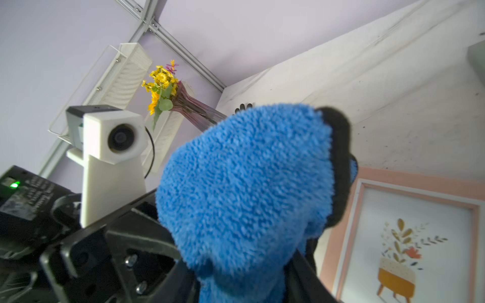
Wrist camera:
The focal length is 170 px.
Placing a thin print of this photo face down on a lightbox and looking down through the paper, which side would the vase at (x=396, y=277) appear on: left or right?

left

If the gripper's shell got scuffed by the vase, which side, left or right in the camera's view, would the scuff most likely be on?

right

